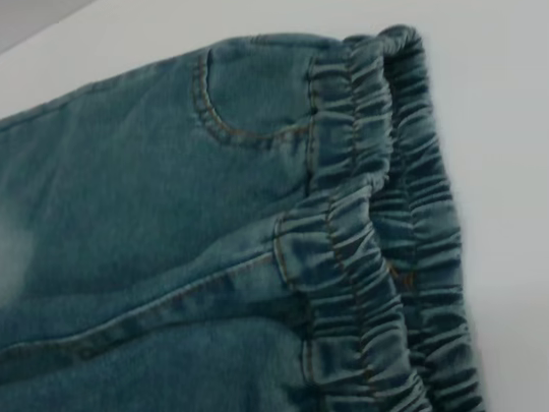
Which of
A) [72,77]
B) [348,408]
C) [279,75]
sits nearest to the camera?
[348,408]

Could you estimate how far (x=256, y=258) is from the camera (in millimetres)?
269

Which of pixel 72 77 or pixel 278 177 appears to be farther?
pixel 72 77

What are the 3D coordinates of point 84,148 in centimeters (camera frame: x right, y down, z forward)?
(-12.0, -3.7, 39.7)

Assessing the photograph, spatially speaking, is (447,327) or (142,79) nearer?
(447,327)

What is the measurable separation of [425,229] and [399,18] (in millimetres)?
121

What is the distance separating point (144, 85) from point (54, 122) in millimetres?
81

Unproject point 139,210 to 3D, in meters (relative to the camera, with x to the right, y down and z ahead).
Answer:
(-0.076, 0.002, 0.349)

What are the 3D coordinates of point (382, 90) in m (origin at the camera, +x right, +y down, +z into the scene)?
(0.049, -0.053, 0.279)

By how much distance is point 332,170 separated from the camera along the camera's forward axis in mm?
284

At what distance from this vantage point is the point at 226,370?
0.27 m

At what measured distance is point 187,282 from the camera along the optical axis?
0.918ft

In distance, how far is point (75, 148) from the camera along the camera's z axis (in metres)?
0.40

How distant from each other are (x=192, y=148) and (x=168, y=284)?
0.09 meters

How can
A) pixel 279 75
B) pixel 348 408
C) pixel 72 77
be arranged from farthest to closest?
pixel 72 77 → pixel 279 75 → pixel 348 408

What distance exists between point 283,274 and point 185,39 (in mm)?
206

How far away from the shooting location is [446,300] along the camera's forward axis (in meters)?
0.24

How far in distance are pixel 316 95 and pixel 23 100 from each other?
270 millimetres

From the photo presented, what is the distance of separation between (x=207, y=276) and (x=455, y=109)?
135mm

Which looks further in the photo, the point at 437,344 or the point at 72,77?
the point at 72,77

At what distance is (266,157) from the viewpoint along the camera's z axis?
31.2 cm

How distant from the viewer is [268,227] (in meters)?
0.27

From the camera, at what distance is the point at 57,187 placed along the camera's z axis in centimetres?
39.6
